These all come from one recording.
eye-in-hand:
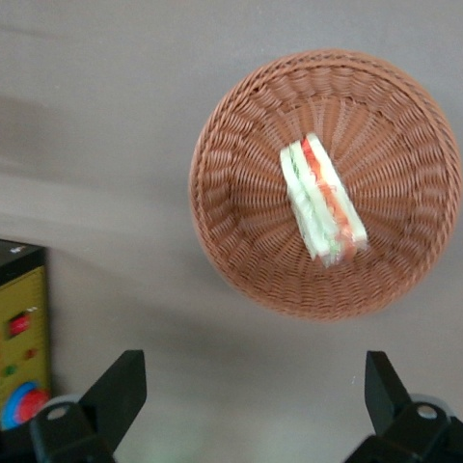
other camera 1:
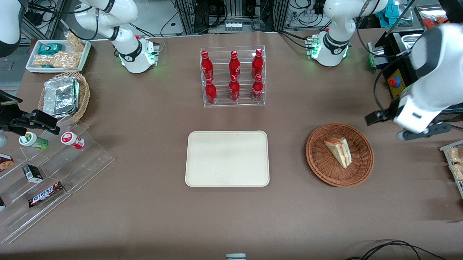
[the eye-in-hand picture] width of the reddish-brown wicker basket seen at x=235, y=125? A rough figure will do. 0.29 meters
